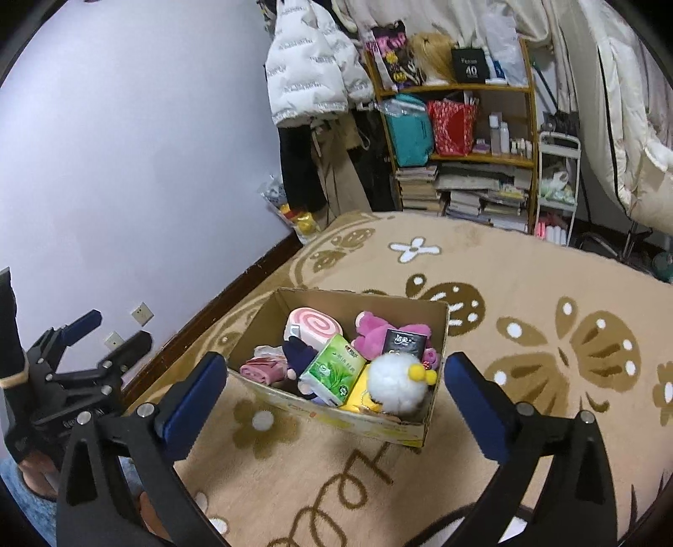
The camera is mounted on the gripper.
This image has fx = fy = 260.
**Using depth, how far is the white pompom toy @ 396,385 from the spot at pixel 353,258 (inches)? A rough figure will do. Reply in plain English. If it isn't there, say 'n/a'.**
approx 15 inches

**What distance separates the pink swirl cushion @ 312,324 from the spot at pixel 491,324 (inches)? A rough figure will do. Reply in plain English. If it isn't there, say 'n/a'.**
Best guess: 11 inches.

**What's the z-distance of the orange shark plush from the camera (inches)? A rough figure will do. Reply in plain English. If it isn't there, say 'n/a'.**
n/a

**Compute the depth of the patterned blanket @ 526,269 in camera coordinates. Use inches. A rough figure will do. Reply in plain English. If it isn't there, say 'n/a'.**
16 inches.

